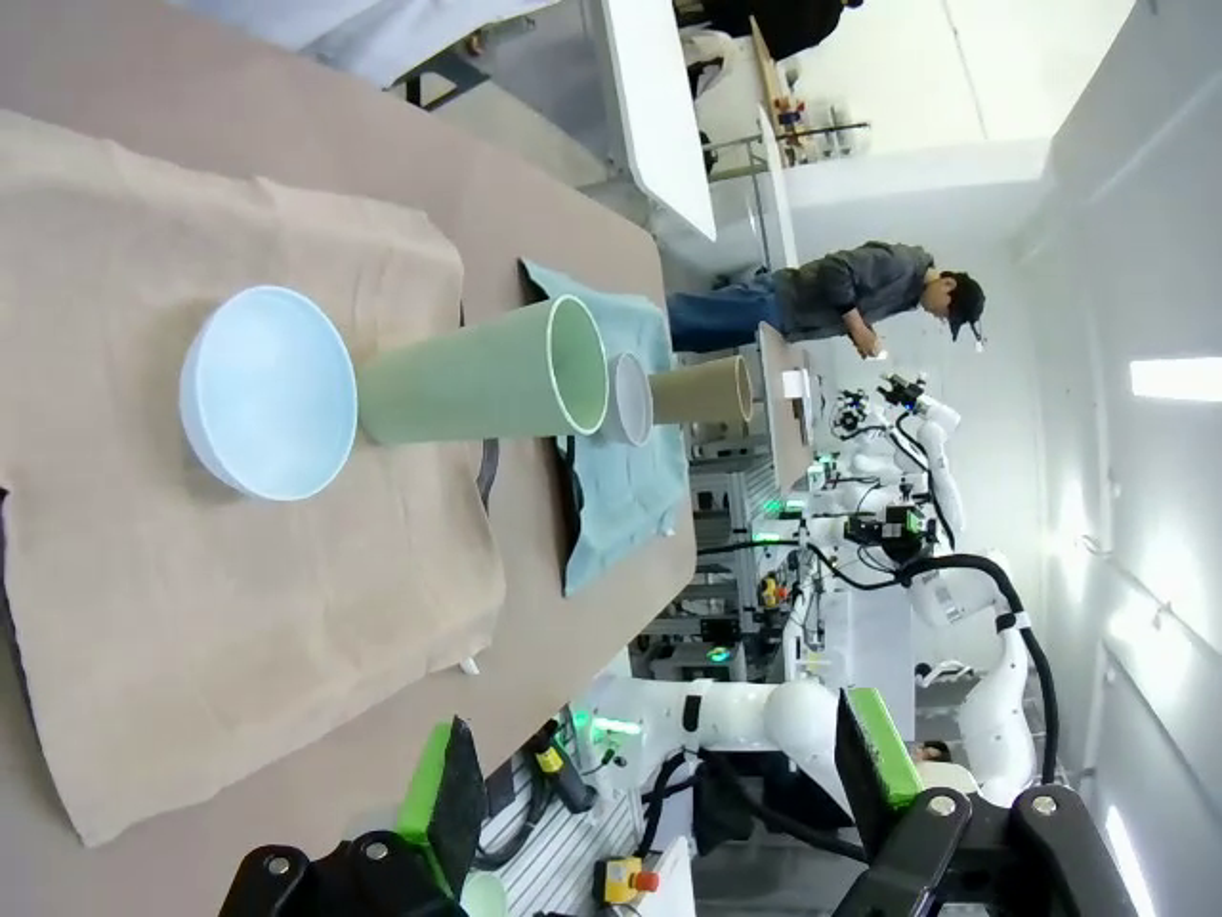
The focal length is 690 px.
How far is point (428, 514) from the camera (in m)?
0.57
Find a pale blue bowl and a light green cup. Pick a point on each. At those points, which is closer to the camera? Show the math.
Pale blue bowl: pixel (270, 381), depth: about 37.2 cm
Light green cup: pixel (524, 373), depth: about 41.1 cm
Depths: 37.2 < 41.1
Answer: pale blue bowl
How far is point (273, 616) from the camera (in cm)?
39.4
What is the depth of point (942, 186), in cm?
451.7
